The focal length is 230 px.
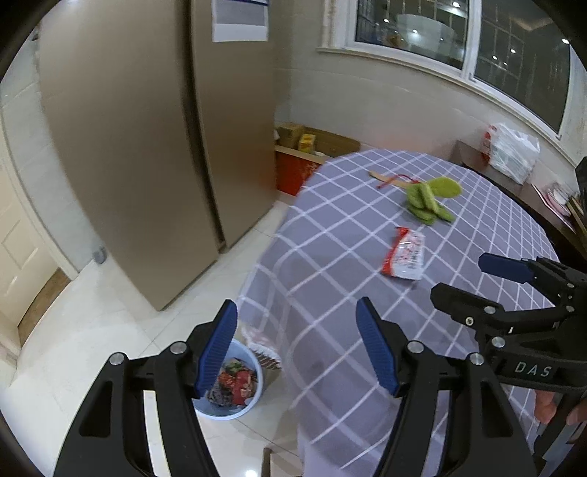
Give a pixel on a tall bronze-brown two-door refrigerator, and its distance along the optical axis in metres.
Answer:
(147, 147), 0.500 metres

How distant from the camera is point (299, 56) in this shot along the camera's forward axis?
0.973 metres

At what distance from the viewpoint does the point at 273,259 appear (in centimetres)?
21.4

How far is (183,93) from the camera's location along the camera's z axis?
52.2 centimetres

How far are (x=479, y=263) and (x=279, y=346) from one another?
197 mm

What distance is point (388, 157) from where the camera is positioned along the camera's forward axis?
36.8cm

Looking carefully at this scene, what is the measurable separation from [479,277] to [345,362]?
186 millimetres

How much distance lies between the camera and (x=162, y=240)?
2.317ft

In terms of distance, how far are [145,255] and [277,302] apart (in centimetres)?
68.8

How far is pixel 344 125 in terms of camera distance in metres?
1.161

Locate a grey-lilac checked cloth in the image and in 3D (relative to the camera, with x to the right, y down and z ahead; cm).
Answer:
(335,330), at (2.9, 6.3, 15.8)

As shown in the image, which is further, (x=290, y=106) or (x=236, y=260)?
(x=290, y=106)

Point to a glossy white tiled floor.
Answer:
(73, 330)

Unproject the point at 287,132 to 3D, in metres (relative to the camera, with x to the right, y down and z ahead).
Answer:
(-0.048, -0.632, 1.157)

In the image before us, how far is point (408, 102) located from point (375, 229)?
41.90 inches

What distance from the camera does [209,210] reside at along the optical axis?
899 millimetres

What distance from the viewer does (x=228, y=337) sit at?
0.324ft

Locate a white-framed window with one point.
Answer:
(459,40)

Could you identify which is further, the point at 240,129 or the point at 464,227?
the point at 240,129

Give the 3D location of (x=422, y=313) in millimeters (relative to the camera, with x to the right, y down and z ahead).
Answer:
(109, 59, 166)

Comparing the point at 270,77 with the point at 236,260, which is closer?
the point at 270,77
